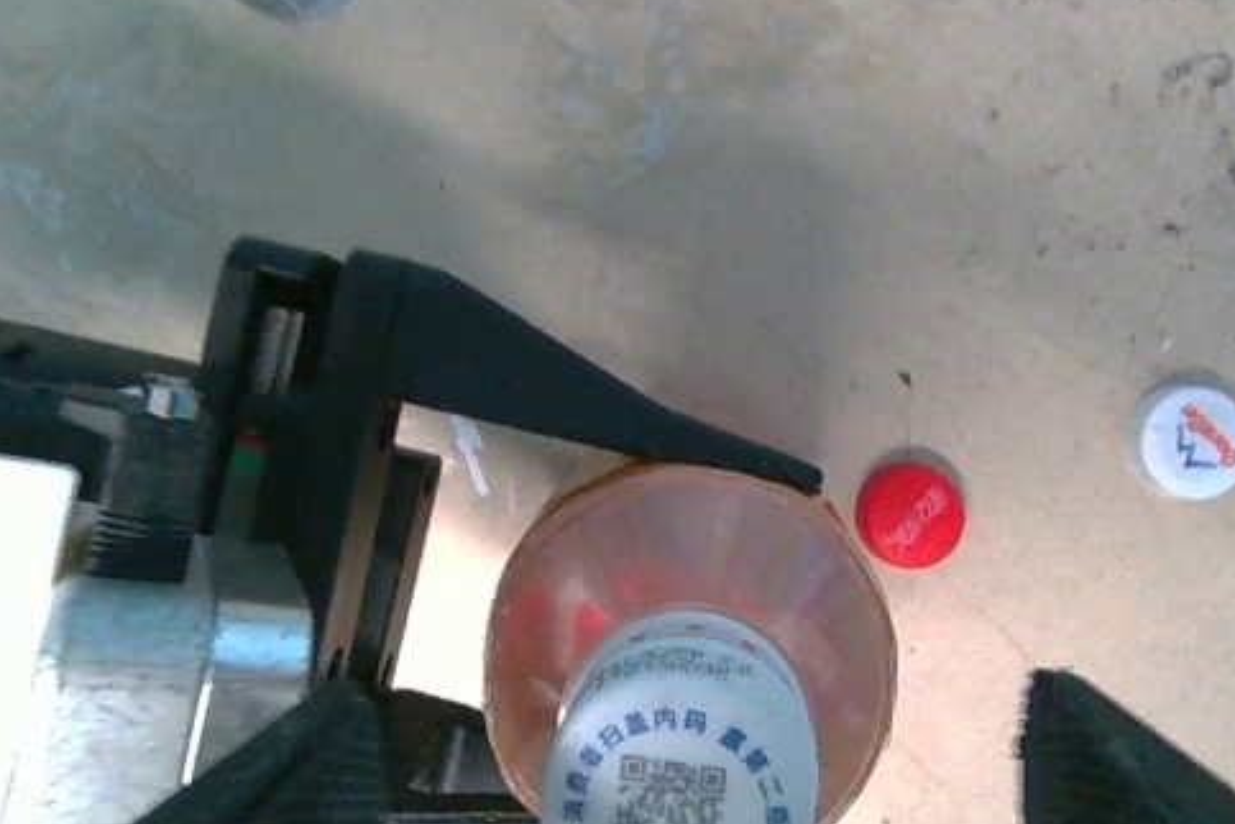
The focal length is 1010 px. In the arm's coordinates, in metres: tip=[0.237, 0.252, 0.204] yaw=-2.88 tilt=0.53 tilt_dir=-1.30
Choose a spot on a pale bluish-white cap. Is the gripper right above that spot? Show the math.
Pale bluish-white cap: pixel (681, 817)
Spot straight below the gripper: (702, 703)
Gap right in the image ≈ -0.003 m
Gap up in the image ≈ -0.012 m
Image right, in the arm's axes = (cos(yaw), sin(yaw)) = (cos(-2.88), sin(-2.88)) = (-0.966, -0.259)
Image up, in the arm's axes = (-sin(yaw), cos(yaw)) = (0.259, -0.966)
Move = gap right × image right + gap up × image up = -0.003 × (-0.966, -0.259) + (-0.012) × (0.259, -0.966) = (0.000, 0.012) m
Target = tip + move = (0.237, 0.252) + (0.000, 0.012) = (0.237, 0.264) m
Distance to move = √(0.000² + 0.012²) = 0.012 m
Lined up (within 0.02 m)? 0.012 < 0.02, so yes
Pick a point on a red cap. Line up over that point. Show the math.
Red cap: pixel (911, 513)
Spot straight below the gripper: (702, 703)
Gap right in the image ≈ 0.056 m
Gap up in the image ≈ 0.007 m
Image right, in the arm's axes = (cos(yaw), sin(yaw)) = (cos(-2.88), sin(-2.88)) = (-0.966, -0.259)
Image up, in the arm's axes = (-sin(yaw), cos(yaw)) = (0.259, -0.966)
Move = gap right × image right + gap up × image up = 0.056 × (-0.966, -0.259) + 0.007 × (0.259, -0.966) = (-0.052, -0.021) m
Target = tip + move = (0.237, 0.252) + (-0.052, -0.021) = (0.185, 0.231) m
Distance to move = √((-0.052)² + (-0.021)²) = 0.056 m
Already lined up (within 0.02 m)? 0.056 ≥ 0.02, so no
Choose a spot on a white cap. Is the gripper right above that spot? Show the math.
White cap: pixel (1192, 438)
Spot straight below the gripper: (702, 703)
Gap right in the image ≈ 0.134 m
Gap up in the image ≈ 0.026 m
Image right, in the arm's axes = (cos(yaw), sin(yaw)) = (cos(-2.88), sin(-2.88)) = (-0.966, -0.259)
Image up, in the arm's axes = (-sin(yaw), cos(yaw)) = (0.259, -0.966)
Move = gap right × image right + gap up × image up = 0.134 × (-0.966, -0.259) + 0.026 × (0.259, -0.966) = (-0.123, -0.060) m
Target = tip + move = (0.237, 0.252) + (-0.123, -0.060) = (0.114, 0.192) m
Distance to move = √((-0.123)² + (-0.060)²) = 0.137 m
Lined up (within 0.02 m)? 0.137 ≥ 0.02, so no
